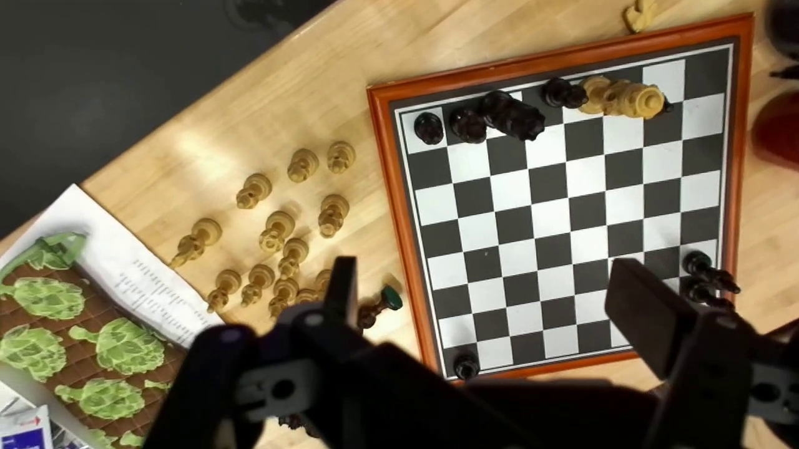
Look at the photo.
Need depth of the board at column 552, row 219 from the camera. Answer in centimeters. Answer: 49.1
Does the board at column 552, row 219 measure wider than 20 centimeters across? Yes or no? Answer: Yes.
